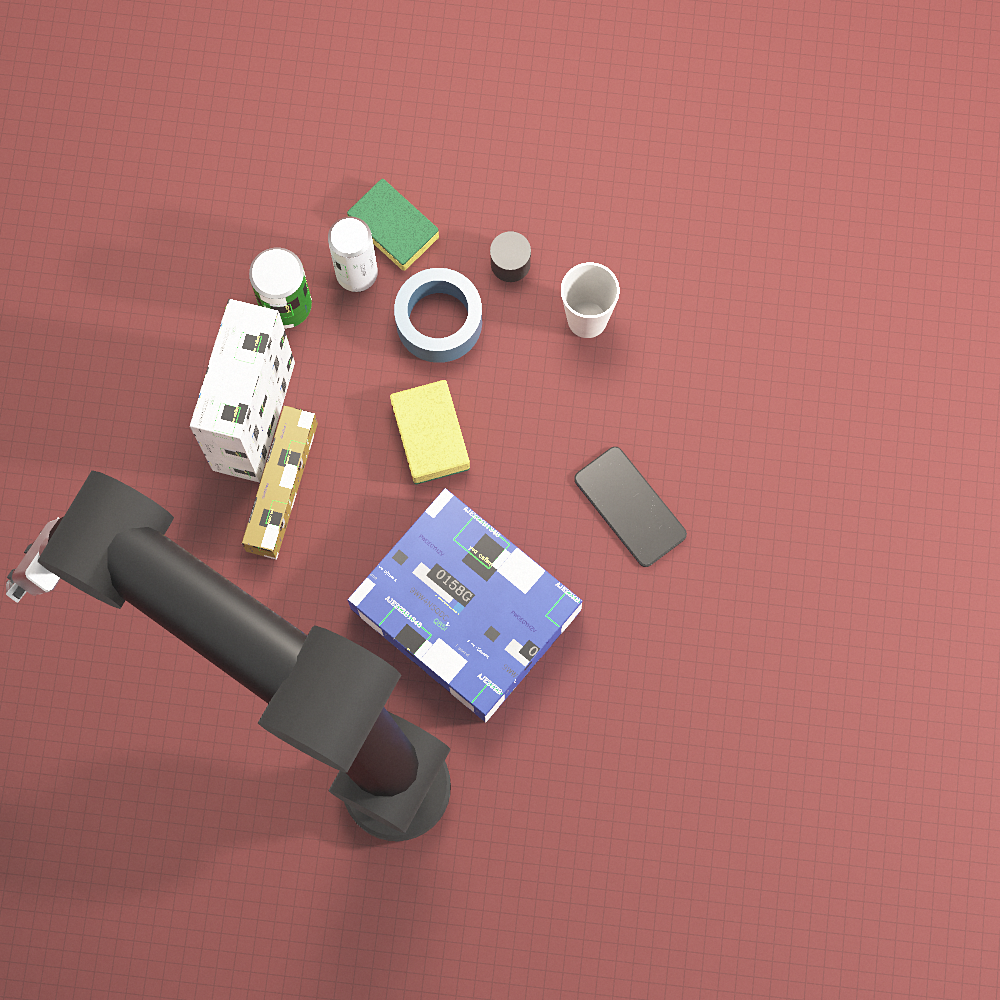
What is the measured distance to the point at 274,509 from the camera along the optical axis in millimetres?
2736

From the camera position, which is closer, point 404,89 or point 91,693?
point 91,693

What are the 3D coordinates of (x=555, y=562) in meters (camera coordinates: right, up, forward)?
(0.068, -0.077, 2.767)

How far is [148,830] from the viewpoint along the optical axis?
269.1 cm

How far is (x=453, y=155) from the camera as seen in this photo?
2896 millimetres

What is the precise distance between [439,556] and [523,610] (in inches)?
4.74

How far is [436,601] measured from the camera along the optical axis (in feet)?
8.829

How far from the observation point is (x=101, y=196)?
9.468ft

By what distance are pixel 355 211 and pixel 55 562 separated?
776mm

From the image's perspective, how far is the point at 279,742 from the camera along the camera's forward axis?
2.715 m

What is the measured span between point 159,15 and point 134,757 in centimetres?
97.2

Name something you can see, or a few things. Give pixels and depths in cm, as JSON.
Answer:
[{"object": "sponge", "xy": [395, 224], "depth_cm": 284.4}, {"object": "box", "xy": [280, 482], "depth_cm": 274.4}]

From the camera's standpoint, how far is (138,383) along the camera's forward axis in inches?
111.23

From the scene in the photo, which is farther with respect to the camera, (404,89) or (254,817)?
(404,89)

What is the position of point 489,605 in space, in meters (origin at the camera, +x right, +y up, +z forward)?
(-0.013, -0.126, 2.689)

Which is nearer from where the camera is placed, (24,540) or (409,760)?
(409,760)

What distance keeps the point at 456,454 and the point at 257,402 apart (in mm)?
266

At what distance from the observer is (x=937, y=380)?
111.00 inches
